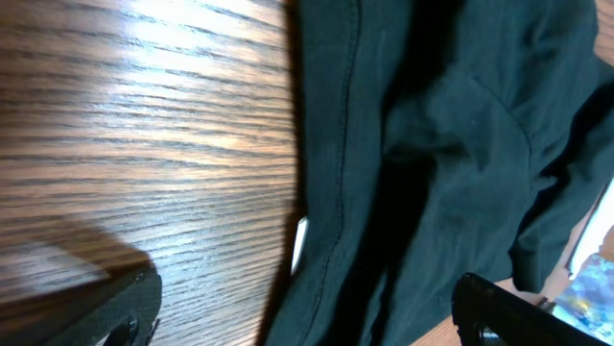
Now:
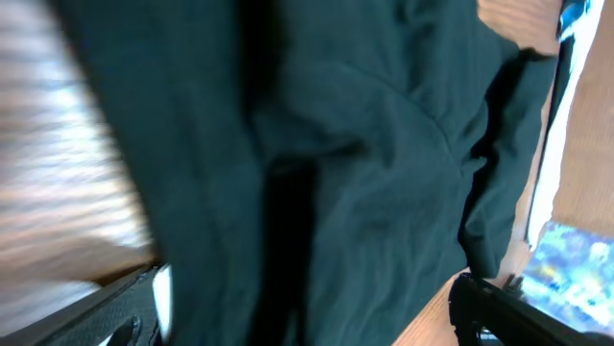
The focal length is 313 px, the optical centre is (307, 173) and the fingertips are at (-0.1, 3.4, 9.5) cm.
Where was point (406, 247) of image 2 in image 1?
[472, 244]
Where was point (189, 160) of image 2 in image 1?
[338, 137]
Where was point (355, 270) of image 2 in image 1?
[434, 252]
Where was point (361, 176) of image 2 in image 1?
[460, 174]
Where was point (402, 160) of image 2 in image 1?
[491, 166]
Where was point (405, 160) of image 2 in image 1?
[492, 167]
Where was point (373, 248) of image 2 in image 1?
[448, 238]
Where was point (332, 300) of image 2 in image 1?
[417, 270]
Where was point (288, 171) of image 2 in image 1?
[406, 160]
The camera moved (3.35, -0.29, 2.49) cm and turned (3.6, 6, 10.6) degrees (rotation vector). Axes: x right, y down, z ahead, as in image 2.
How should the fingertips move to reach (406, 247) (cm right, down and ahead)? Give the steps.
Match in image 1: (472, 244)
Lens distortion: small
Without the rotation = (472, 244) rotated by (-3.6, -6, -10.6) degrees = (446, 233)
Parallax in x = 446 - 406 = 40 px
Pixels from centre = 446 - 307 = 139 px
Depth = (focal length * move right - pixels from centre * move ahead) / parallax = (313 * 3.35 - 139 * 2.49) / 40 = (1048.55 - 346.11) / 40 = 702.44 / 40 = 17.6 cm
Right of the camera = (x - centre x) * depth / focal length = (406 - 307) * 17.6 / 313 = 5.6 cm
Down from the camera = (y - centre y) * depth / focal length = (247 - 173) * 17.6 / 313 = 4.2 cm
Offset = (right, down, depth) - fingertips = (5.6, 4.2, 17.6) - (-0.1, 3.4, 9.5) = (5.7, 0.8, 8.1) cm
Would closing now pinch that exact spot? no
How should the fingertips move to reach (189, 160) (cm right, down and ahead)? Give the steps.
Match in image 1: (338, 137)
Lens distortion: small
Without the rotation = (338, 137) rotated by (-3.6, -6, -10.6) degrees = (300, 155)
Parallax in x = 300 - 189 = 111 px
Pixels from centre = 300 - 307 = -7 px
Depth = (focal length * move right - pixels from centre * move ahead) / parallax = (313 * 3.35 - (-7) * 2.49) / 111 = (1048.55 - (-17.43)) / 111 = 1065.98 / 111 = 9.6 cm
Right of the camera = (x - centre x) * depth / focal length = (189 - 307) * 9.6 / 313 = -3.6 cm
Down from the camera = (y - centre y) * depth / focal length = (160 - 173) * 9.6 / 313 = -0.4 cm
Offset = (right, down, depth) - fingertips = (-3.6, -0.4, 9.6) - (-0.1, 3.4, 9.5) = (-3.5, -3.8, 0.1) cm
Would closing now pinch that exact spot? no
